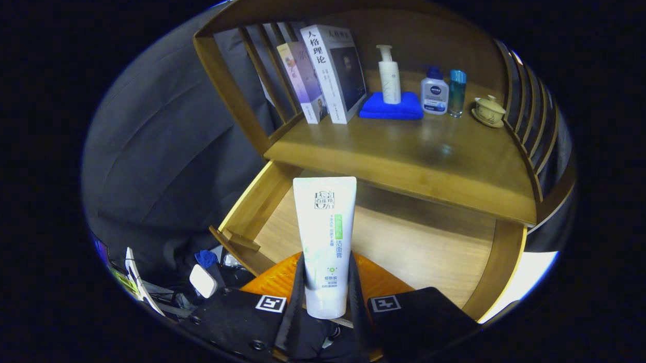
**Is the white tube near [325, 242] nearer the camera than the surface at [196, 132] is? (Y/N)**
Y

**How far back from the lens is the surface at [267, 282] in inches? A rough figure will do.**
About 3 in

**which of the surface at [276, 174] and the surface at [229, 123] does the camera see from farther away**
The surface at [229, 123]

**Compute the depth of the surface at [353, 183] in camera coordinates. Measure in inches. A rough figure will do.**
About 4 in

